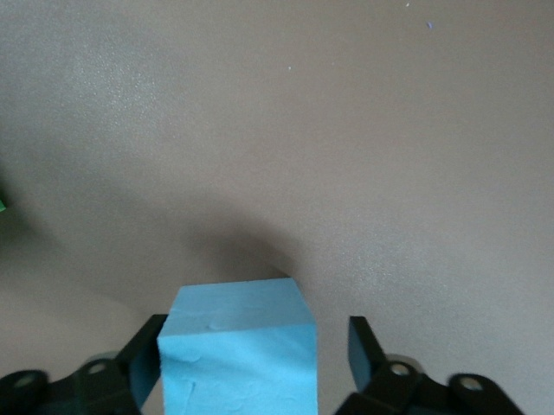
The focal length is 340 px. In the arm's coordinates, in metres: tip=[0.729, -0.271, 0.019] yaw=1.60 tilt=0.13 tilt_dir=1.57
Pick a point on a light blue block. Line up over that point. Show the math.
Light blue block: pixel (237, 341)
Spot straight below the gripper: (258, 337)
Offset right in the image ≈ -0.011 m
Offset up in the image ≈ 0.016 m
Image right, in the arm's axes = (cos(yaw), sin(yaw)) = (cos(1.60), sin(1.60)) = (-0.029, 1.000)
Image up, in the arm's axes = (-sin(yaw), cos(yaw)) = (-1.000, -0.029)
Move = offset right · image right + offset up · image up = -0.011 · (-0.029, 1.000) + 0.016 · (-1.000, -0.029) = (-0.016, -0.011) m
New position = tip + move = (0.729, -0.271) + (-0.016, -0.011) = (0.713, -0.282) m
Distance to move = √((-0.016)² + (-0.011)²) = 0.019 m
Already lined up (within 0.02 m)? 0.019 < 0.02, so yes
